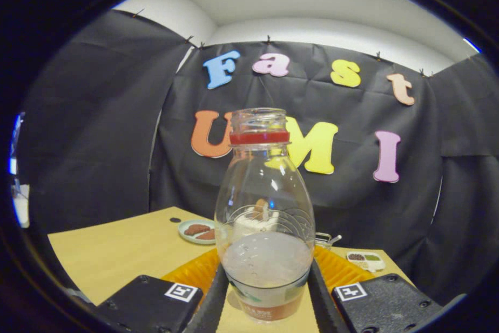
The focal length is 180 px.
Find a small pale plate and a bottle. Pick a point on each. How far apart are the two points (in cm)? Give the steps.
Small pale plate: pixel (187, 223), depth ≈ 66.5 cm
Bottle: pixel (263, 210), depth ≈ 8.9 cm
Offset across the image ≈ 39.3 cm
Depth offset = 66.5 − 8.9 = 57.6 cm
Total distance = √(offset across the image² + depth offset²) = √(39.3² + 57.6²) = 69.7 cm
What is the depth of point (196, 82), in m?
1.02
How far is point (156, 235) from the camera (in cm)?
54.7
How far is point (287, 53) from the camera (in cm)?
91.0
